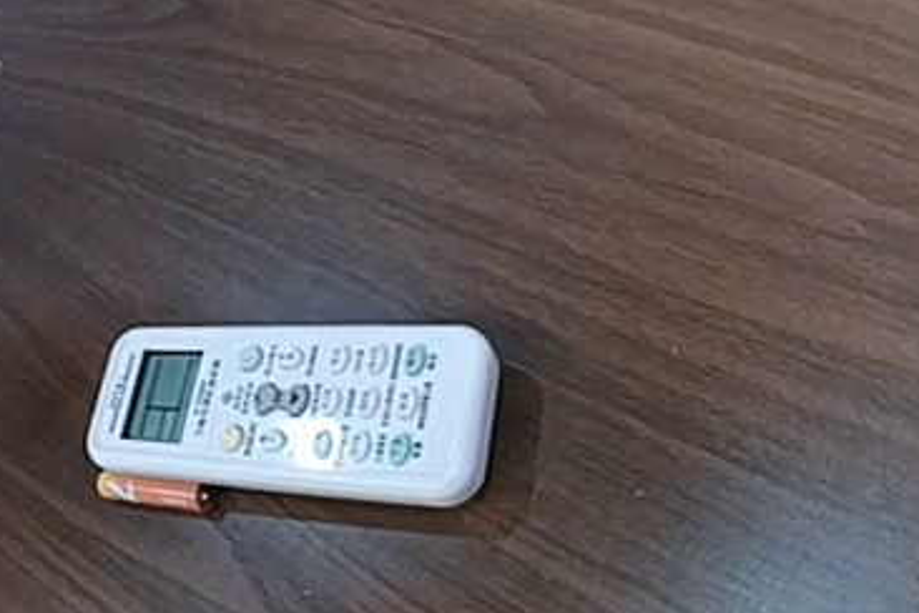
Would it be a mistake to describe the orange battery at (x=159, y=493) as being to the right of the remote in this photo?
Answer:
yes
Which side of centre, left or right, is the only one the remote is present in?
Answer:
left
